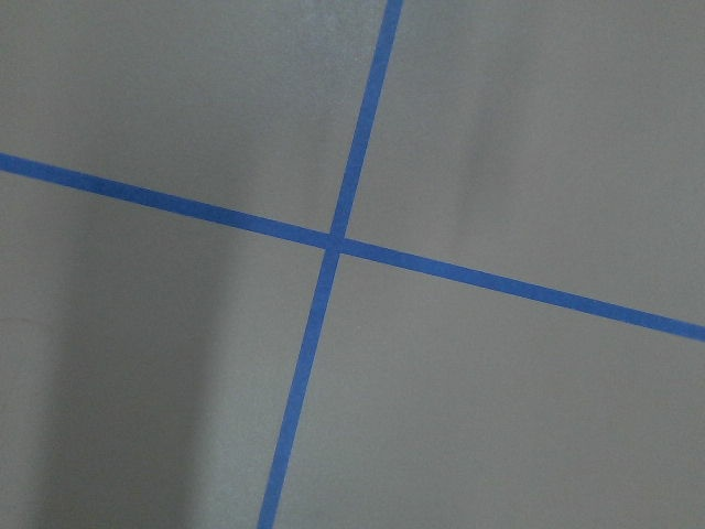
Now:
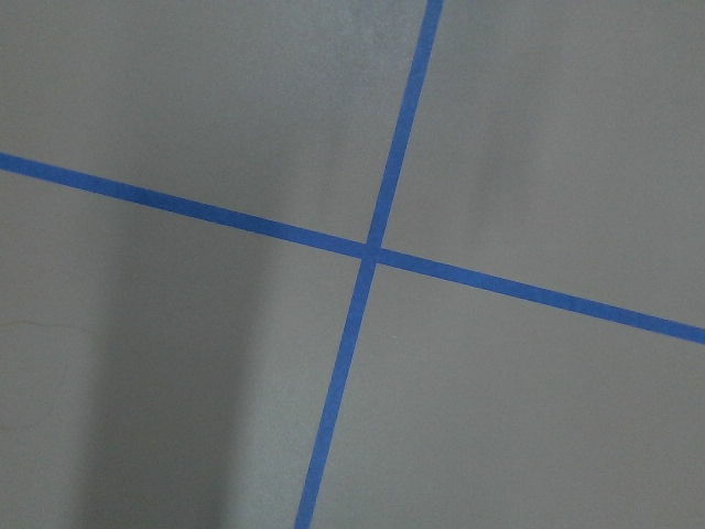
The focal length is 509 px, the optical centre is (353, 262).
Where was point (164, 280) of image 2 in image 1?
[123, 272]
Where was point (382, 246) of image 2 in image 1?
[346, 236]
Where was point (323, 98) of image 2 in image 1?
[285, 86]
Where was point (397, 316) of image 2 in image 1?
[361, 307]
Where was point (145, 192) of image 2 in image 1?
[102, 181]
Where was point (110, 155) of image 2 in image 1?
[65, 144]
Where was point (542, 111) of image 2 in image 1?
[505, 101]
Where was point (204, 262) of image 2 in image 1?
[164, 253]
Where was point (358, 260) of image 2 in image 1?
[322, 250]
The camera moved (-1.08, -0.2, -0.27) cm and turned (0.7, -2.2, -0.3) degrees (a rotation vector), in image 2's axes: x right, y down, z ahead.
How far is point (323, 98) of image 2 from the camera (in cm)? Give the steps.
Match in image 1: (285, 86)
Lens distortion: small
Corrected for the turn = (285, 86) rotated by (-0.7, 2.2, 0.3) degrees = (306, 93)
Parallax in x = 306 − 323 = -17 px
Pixels from centre = 306 − 353 = -47 px
Depth = (focal length × move right − pixels from centre × move ahead) / parallax = (509 × (-1.08) − (-47) × (-0.27)) / (-17) = (-549.72 − 12.69) / (-17) = -562.41 / (-17) = 33.1 cm
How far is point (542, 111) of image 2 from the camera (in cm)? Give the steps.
Match in image 1: (505, 101)
Lens distortion: small
Corrected for the turn = (505, 101) rotated by (-0.7, 2.2, 0.3) degrees = (527, 107)
Parallax in x = 527 − 542 = -15 px
Pixels from centre = 527 − 353 = 174 px
Depth = (focal length × move right − pixels from centre × move ahead) / parallax = (509 × (-1.08) − 174 × (-0.27)) / (-15) = (-549.72 − (-46.98)) / (-15) = -502.74 / (-15) = 33.5 cm
